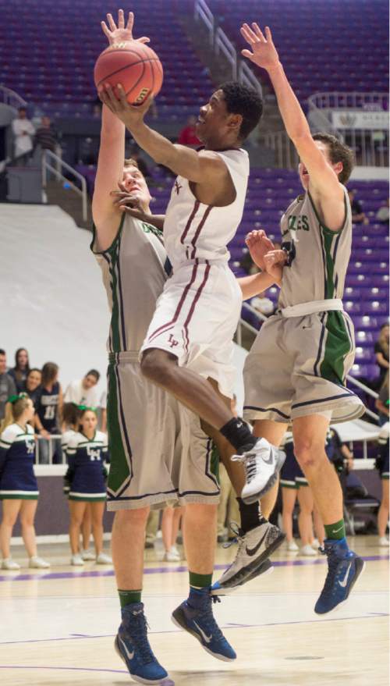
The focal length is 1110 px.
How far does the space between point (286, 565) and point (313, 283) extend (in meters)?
6.17

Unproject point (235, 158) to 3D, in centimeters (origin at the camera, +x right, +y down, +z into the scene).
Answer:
(17, -78, 469)

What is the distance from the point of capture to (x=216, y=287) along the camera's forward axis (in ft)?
15.4

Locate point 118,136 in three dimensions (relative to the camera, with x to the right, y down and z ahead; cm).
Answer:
(-34, -91, 490)

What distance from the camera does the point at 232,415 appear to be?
179 inches

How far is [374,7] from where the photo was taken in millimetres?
25672

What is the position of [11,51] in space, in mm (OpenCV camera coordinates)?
(-3815, -6043, 23031)

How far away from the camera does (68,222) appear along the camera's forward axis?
63.2ft

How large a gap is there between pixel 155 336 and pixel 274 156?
18.2 m

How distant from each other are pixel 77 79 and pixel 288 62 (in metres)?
4.66

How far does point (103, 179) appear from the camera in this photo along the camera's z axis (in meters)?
4.98

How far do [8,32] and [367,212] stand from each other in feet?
28.7

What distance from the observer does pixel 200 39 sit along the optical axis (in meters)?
24.7

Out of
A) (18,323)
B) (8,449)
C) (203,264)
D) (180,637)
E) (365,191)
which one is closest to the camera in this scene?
(203,264)

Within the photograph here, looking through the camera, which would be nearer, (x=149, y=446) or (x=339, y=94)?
(x=149, y=446)

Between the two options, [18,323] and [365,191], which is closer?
[18,323]

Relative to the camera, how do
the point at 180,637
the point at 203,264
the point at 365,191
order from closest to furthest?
the point at 203,264
the point at 180,637
the point at 365,191

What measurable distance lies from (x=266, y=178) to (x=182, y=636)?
51.1 ft

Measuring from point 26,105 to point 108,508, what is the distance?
56.8 ft

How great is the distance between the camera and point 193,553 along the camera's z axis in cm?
507

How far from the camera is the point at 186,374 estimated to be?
4.41 meters

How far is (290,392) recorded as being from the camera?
5.13 meters
